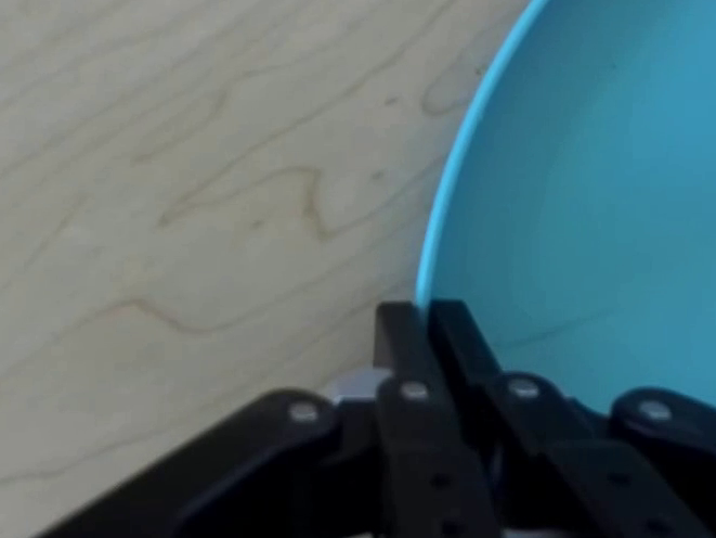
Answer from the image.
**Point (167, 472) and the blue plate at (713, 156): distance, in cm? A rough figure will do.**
About 15 cm

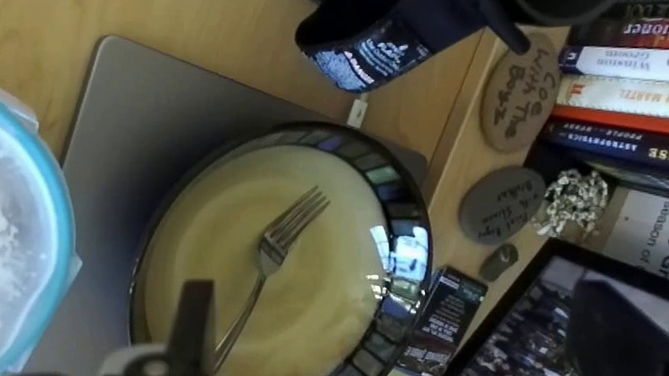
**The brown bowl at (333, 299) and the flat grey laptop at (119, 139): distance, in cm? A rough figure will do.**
About 18 cm

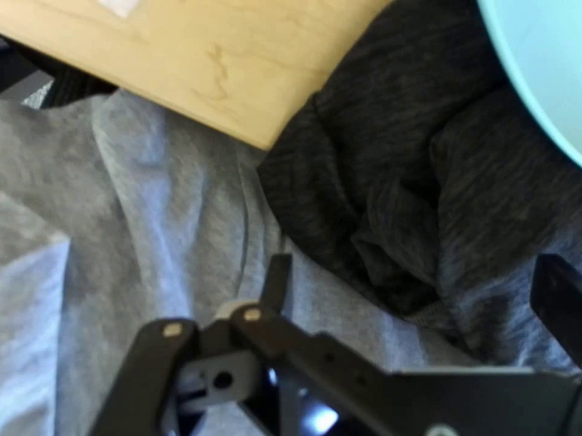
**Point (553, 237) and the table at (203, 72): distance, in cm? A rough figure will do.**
About 15 cm

